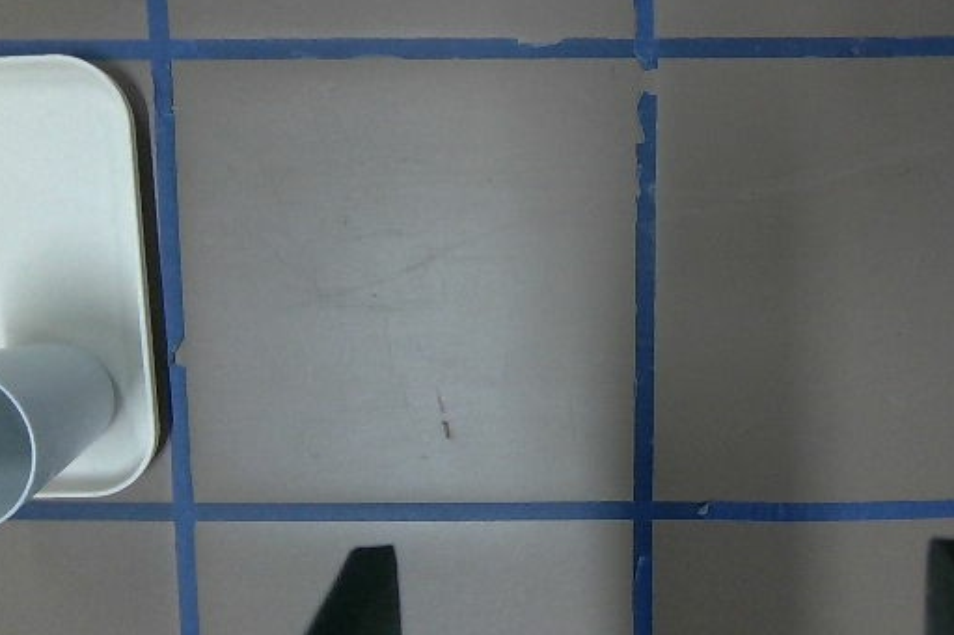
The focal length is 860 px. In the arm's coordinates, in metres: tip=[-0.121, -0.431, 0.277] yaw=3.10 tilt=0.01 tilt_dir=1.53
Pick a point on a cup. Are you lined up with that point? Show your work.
Cup: at (53, 401)
Where the gripper would land: (614, 299)
Error right in the image: about -0.255 m
Error up in the image: about -0.035 m
Image right, in the arm's axes = (cos(yaw), sin(yaw)) = (cos(3.10), sin(3.10)) = (-0.999, 0.042)
Image up, in the arm's axes = (-sin(yaw), cos(yaw)) = (-0.042, -0.999)
Move = error right * image right + error up * image up = -0.255 * (-0.999, 0.042) + (-0.035) * (-0.042, -0.999) = (0.256, 0.024) m
Target = tip + move = (-0.121, -0.431) + (0.256, 0.024) = (0.135, -0.407) m
Distance to move = sqrt(0.256^2 + 0.024^2) = 0.257 m
Lined up (within 0.02 m)? 0.257 >= 0.02, so no
